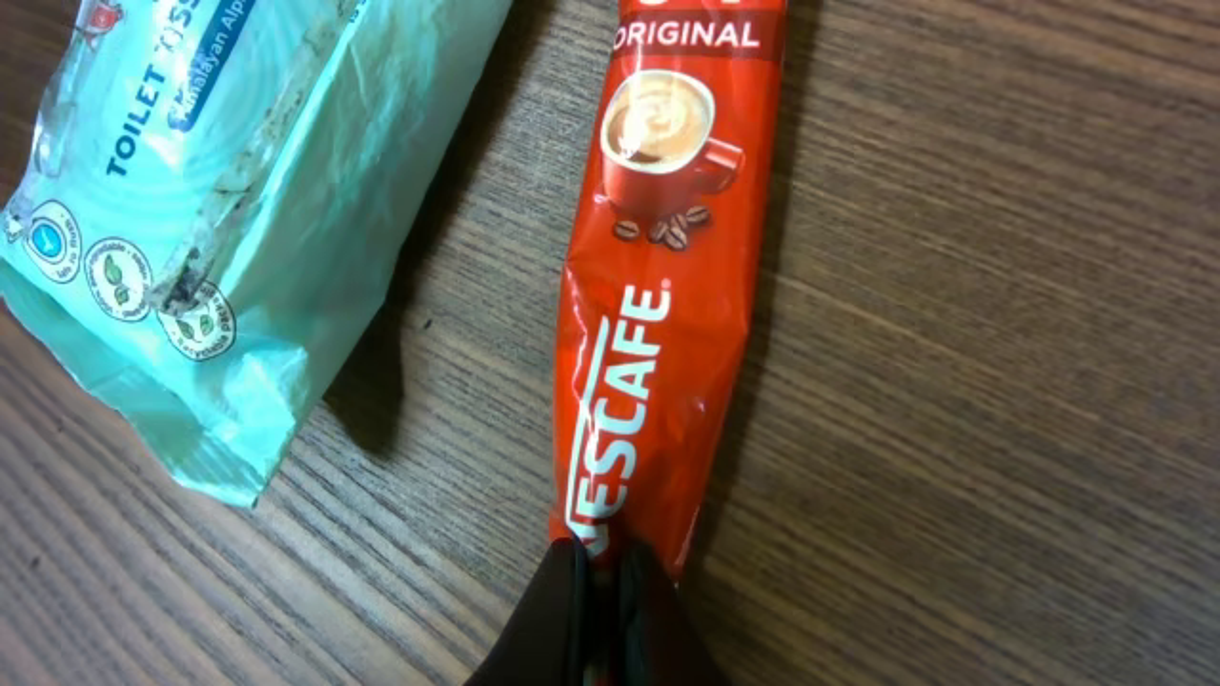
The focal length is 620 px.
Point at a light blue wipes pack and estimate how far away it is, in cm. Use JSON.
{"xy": [248, 117], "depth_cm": 10.0}
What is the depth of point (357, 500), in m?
0.124
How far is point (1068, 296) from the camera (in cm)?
8.8
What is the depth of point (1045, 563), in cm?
8.8
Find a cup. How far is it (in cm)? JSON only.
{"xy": [671, 164], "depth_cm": 9.4}
